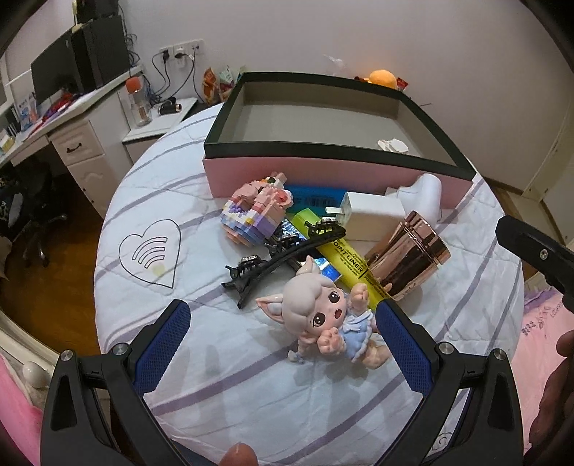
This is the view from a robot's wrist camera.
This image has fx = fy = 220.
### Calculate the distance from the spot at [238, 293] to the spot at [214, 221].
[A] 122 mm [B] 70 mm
B

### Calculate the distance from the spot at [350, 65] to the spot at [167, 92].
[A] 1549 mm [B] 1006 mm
B

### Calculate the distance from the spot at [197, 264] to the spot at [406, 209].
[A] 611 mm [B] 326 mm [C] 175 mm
C

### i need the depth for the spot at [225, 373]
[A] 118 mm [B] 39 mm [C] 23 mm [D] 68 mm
A

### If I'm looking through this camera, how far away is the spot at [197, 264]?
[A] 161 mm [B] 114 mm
A

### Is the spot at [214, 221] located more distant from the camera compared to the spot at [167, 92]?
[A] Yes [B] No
B

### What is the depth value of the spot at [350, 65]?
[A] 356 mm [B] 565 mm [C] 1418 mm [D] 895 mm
D

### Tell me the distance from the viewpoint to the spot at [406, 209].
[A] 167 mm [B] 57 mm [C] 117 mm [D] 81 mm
A

